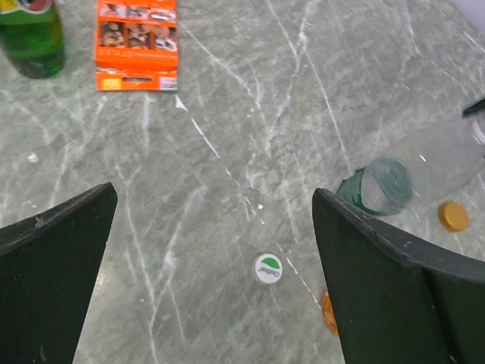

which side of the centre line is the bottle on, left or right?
left
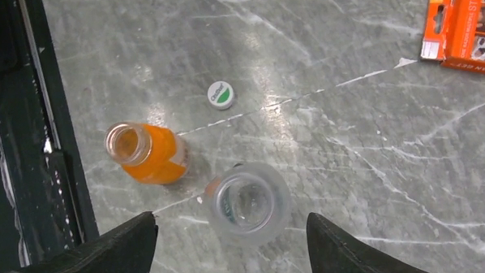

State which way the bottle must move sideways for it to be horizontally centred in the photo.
right
